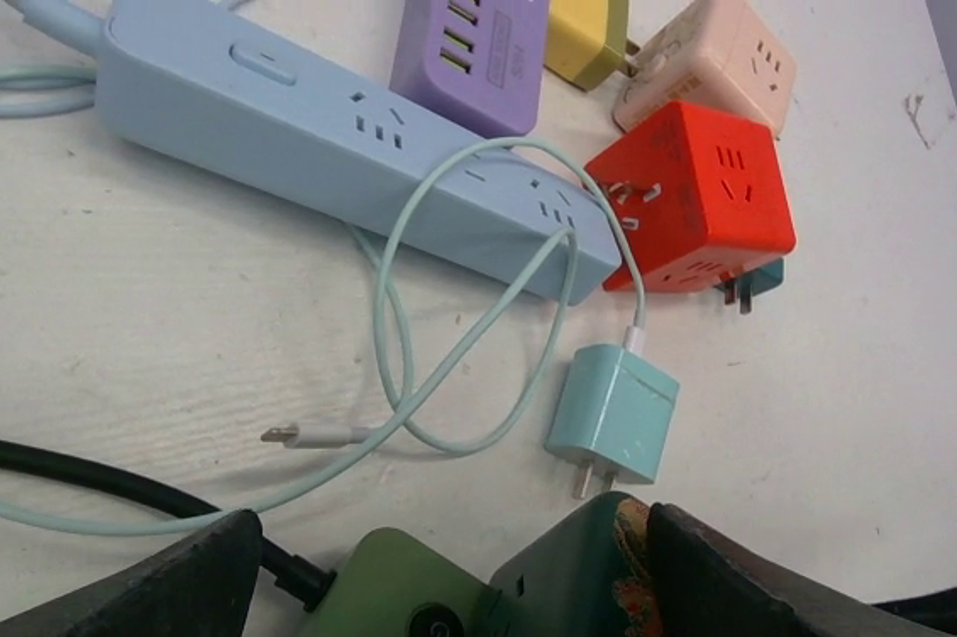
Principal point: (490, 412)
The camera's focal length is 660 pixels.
Operator: Express the red cube adapter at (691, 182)'s location in a fingertip-centered frame whose axes match the camera (x right, y down, z forward). Units: cm.
Robot: 8.4, -11.1, 9.9
Operator: What translation, in cm, carries the fingertip point onto the blue power strip? Express it along the camera axes: x right, y down, z forward.
Robot: -6.6, -10.9, 2.1
